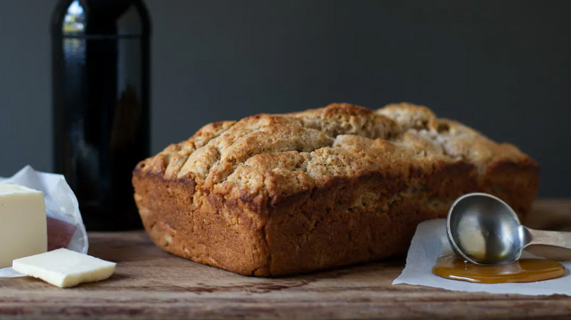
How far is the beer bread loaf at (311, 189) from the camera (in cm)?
81.6
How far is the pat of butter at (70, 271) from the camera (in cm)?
76.4
